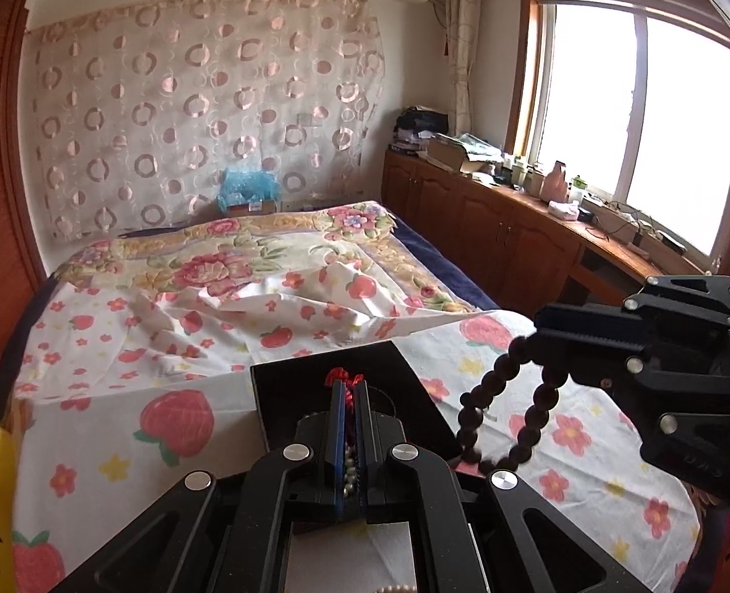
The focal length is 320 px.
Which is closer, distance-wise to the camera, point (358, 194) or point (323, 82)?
point (323, 82)

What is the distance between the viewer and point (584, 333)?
0.365ft

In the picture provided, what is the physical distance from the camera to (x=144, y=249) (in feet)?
3.223

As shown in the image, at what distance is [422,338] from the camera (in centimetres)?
37.1

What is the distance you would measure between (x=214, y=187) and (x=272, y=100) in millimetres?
638

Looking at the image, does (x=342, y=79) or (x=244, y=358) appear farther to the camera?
(x=342, y=79)

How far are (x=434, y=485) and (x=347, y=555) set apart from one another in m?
0.172

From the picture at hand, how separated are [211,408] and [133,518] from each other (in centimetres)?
13.0

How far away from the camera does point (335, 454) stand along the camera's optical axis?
7.6 cm

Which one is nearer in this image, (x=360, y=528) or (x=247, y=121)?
(x=360, y=528)

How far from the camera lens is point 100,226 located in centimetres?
139.3

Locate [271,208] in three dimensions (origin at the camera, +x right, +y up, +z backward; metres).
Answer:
(-0.537, 0.514, -1.735)

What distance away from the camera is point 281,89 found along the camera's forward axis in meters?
1.548

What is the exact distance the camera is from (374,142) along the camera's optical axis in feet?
6.617

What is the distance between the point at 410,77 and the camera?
1834mm

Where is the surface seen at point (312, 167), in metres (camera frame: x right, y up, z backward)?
(-0.332, 0.839, -1.907)

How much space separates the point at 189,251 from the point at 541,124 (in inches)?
78.52

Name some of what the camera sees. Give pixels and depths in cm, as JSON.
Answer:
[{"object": "bed", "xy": [197, 280], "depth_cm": 88.4}, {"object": "strawberry-print sheet", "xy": [109, 373], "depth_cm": 47.3}, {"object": "black jewelry box", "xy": [290, 388], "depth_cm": 25.0}]
